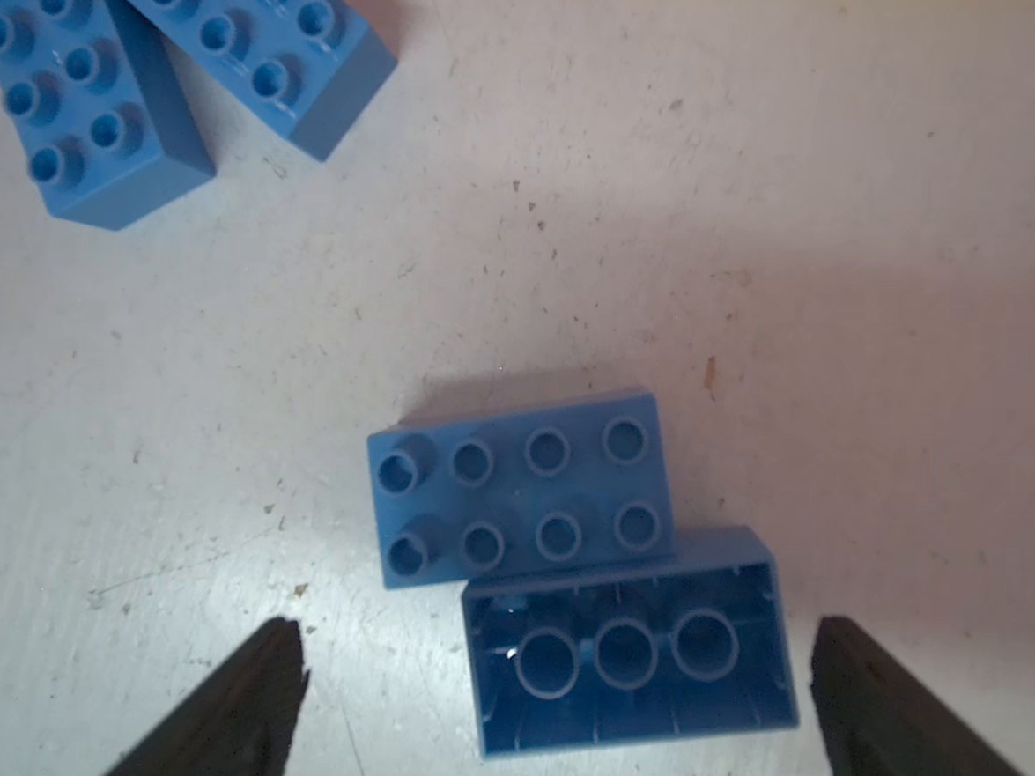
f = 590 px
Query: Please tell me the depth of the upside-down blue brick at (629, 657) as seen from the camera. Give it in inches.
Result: The depth is 4.8 in.
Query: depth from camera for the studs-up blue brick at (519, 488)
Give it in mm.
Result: Looks like 127 mm.
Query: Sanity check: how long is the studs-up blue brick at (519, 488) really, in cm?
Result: My estimate is 6.3 cm.
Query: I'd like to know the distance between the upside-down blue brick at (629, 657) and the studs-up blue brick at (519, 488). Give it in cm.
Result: Just about 4.0 cm.
